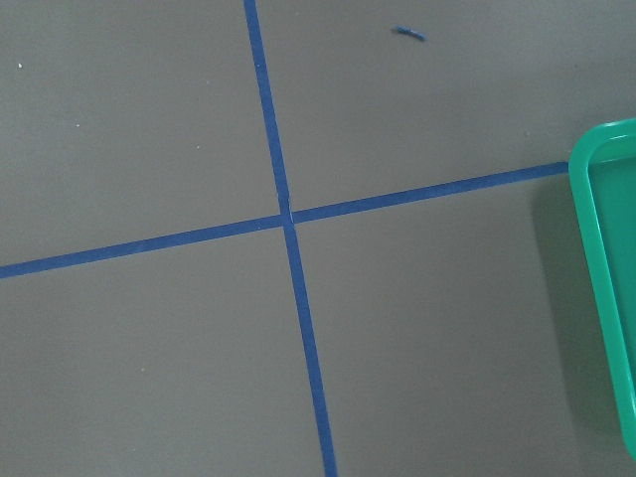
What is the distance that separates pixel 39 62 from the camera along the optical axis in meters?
0.40

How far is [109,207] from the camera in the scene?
0.39m

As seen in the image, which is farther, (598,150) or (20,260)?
(20,260)

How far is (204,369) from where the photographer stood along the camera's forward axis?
38.0 centimetres

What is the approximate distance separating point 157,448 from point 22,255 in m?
0.20

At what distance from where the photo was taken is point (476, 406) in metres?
0.37

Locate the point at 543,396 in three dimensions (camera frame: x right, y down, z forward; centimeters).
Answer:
(18.1, 12.5, 37.1)

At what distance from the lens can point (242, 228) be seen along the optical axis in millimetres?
387

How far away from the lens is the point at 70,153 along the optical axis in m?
0.40

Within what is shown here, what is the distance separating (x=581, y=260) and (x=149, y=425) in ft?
1.24

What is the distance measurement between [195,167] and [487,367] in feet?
0.96

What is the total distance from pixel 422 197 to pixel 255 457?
253 mm

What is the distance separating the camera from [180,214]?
1.278 feet

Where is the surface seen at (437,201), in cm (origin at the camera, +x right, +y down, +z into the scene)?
(9.9, -3.3, 38.3)

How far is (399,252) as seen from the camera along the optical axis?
38.2 cm

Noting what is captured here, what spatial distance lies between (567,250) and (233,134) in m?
0.29

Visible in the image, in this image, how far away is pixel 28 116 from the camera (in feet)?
1.31

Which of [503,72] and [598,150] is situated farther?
[503,72]

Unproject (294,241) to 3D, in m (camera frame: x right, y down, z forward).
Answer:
(-0.020, 0.001, 0.385)

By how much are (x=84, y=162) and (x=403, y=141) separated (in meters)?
0.27
